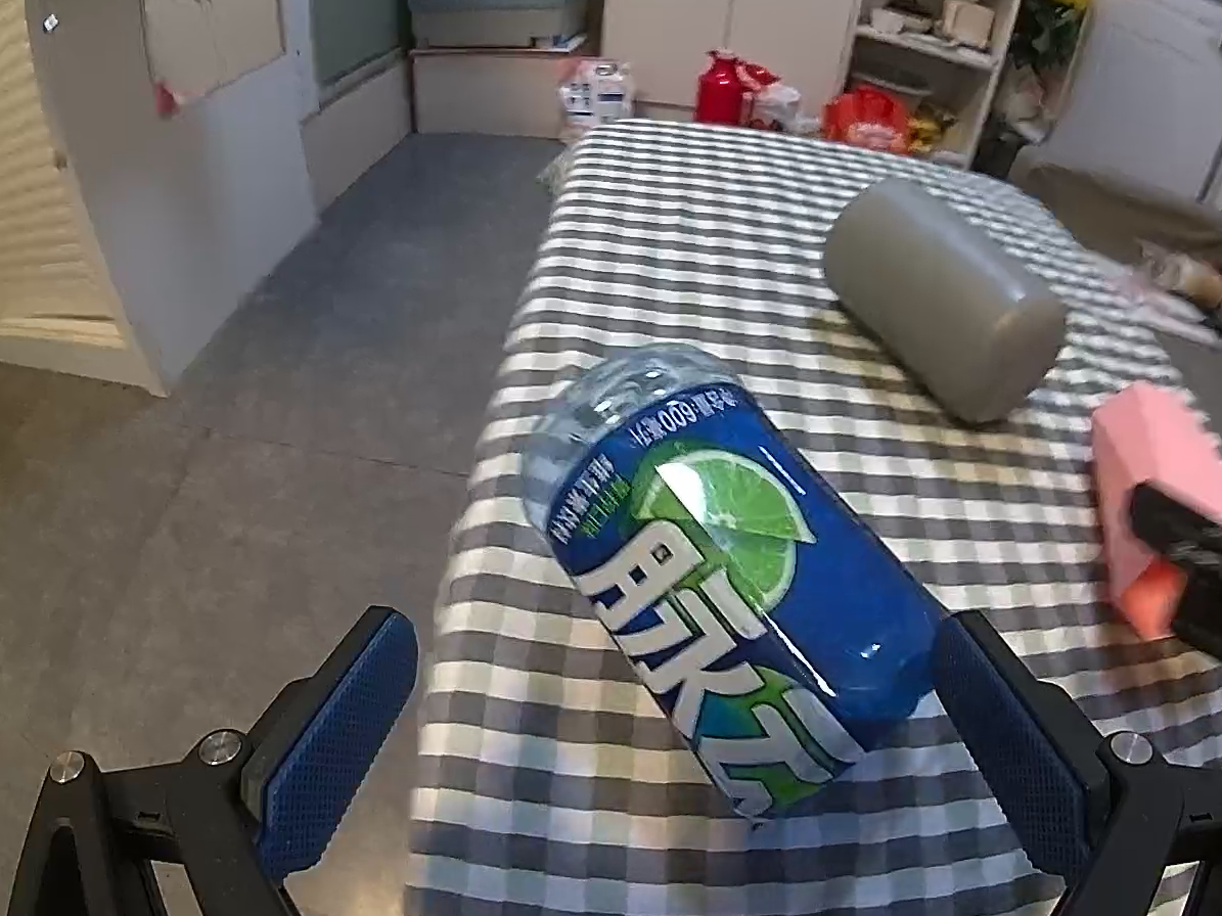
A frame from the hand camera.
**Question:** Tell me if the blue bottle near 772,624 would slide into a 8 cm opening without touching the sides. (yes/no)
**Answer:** Yes

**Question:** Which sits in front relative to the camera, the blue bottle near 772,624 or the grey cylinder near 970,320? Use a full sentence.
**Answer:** Measured from the camera, the closer of the blue bottle near 772,624 and the grey cylinder near 970,320 is the blue bottle.

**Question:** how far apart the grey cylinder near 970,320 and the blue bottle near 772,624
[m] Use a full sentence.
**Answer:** The distance of the grey cylinder near 970,320 from the blue bottle near 772,624 is about 0.165 m.

